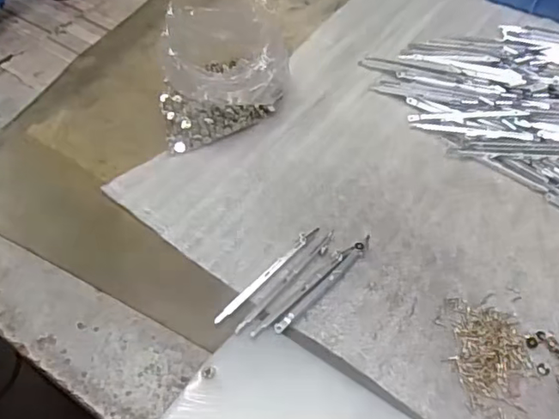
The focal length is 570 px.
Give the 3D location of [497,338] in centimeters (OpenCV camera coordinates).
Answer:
(12.8, 7.6, 33.5)

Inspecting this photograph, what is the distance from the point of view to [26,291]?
366 mm

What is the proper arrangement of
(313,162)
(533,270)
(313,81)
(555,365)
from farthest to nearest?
(313,81)
(313,162)
(533,270)
(555,365)

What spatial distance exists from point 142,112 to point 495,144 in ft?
0.912

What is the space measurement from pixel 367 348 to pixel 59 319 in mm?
187

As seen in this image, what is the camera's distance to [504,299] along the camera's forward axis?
35.5 centimetres

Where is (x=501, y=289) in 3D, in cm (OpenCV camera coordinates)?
(14.0, 5.1, 36.0)

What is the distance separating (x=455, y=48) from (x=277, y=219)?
223 millimetres

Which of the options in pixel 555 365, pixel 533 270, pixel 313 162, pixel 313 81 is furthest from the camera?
pixel 313 81

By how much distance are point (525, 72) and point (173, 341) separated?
0.328 meters

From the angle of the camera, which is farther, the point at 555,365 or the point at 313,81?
the point at 313,81

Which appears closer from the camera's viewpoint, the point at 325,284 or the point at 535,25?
the point at 325,284

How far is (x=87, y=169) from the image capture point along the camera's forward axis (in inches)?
16.72

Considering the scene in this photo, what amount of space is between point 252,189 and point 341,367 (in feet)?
0.466

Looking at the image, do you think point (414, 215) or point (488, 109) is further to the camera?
point (488, 109)

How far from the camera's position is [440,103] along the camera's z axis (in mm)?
449

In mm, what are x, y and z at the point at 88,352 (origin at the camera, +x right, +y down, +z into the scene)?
(-111, 84, 339)

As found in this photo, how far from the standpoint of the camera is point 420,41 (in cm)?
50.5

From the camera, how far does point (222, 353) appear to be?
33.2cm

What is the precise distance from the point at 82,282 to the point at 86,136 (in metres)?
0.129

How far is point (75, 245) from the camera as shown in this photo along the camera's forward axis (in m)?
0.386

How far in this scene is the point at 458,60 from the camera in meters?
0.452

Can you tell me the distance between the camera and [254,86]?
1.303 feet
